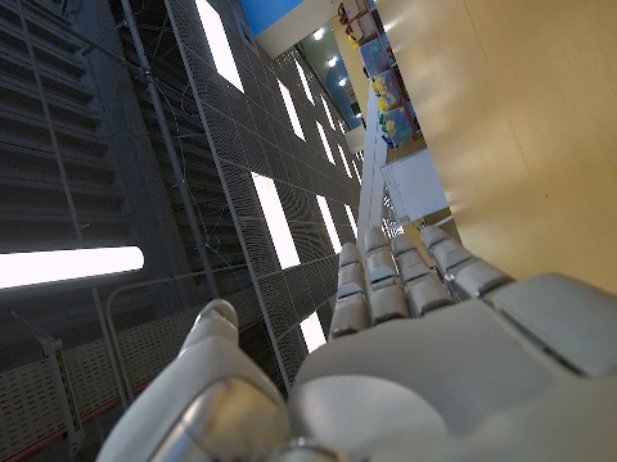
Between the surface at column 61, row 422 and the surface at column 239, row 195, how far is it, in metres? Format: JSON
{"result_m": 2.33}
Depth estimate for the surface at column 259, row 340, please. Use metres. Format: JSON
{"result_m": 3.14}
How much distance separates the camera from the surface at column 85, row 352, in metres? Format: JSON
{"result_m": 1.58}
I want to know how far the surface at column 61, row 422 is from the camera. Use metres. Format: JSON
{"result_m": 1.38}
